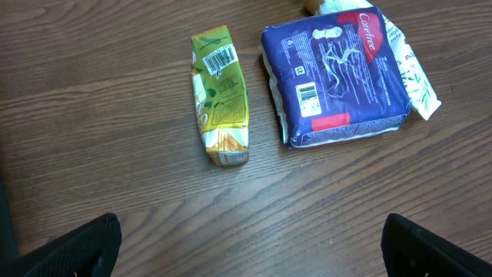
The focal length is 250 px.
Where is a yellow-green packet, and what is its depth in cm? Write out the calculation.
Position in the image: (219, 85)
Opposite edges: (213, 29), (229, 165)
Apparent size = sqrt((229 - 213)**2 + (165 - 29)**2) = 137 px
True size ~ 13.5 cm
Distance from the camera = focal length * true size / apparent size = 250 * 13.5 / 137 = 24.6 cm
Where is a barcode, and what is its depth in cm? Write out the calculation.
Position in the image: (223, 57)
Opposite edges: (215, 50), (225, 66)
Apparent size = sqrt((225 - 215)**2 + (66 - 50)**2) = 19 px
True size ~ 1.9 cm
Distance from the camera = focal length * true size / apparent size = 250 * 1.9 / 19 = 25.0 cm
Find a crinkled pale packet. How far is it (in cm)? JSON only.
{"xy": [426, 103], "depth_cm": 26.8}
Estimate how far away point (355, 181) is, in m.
0.275
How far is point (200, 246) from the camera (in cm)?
24.8
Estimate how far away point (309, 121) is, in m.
0.237
